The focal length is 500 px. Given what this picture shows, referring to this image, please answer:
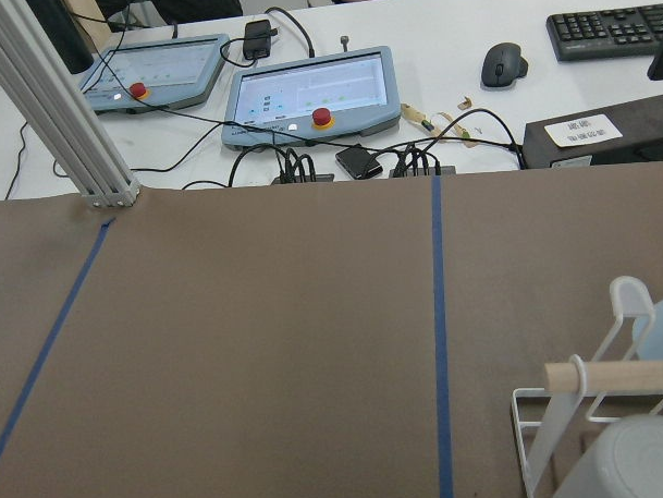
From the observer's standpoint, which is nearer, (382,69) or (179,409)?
(179,409)

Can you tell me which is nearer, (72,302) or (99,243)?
(72,302)

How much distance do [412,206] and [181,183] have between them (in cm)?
42.8

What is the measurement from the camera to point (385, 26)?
101.6cm

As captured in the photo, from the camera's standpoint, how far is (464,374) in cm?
42.3

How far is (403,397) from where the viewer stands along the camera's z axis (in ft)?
1.377

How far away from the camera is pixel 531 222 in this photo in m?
0.513

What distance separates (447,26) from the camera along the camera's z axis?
97.7cm

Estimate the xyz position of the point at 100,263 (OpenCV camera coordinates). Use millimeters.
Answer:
(-266, 16, 582)

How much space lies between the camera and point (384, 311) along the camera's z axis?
476mm

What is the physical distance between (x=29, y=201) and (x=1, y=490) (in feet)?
1.270

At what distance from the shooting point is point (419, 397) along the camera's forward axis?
1.369 feet

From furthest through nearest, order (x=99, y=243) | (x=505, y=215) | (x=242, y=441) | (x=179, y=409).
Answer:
(x=99, y=243), (x=505, y=215), (x=179, y=409), (x=242, y=441)

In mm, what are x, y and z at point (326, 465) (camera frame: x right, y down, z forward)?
(-4, 170, 396)

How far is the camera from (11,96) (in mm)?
515

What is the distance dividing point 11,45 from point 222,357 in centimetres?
35.2

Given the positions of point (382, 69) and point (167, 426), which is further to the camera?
point (382, 69)

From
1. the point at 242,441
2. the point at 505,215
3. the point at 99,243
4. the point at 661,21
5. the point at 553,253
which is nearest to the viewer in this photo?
the point at 242,441

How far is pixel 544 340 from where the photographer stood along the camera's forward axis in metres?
0.430

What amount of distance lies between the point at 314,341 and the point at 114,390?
7.55 inches

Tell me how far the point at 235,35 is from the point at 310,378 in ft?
2.907

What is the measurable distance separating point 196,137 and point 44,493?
61.4 centimetres

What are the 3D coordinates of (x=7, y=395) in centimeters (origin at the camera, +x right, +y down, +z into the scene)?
(-31.5, 14.2, 49.0)
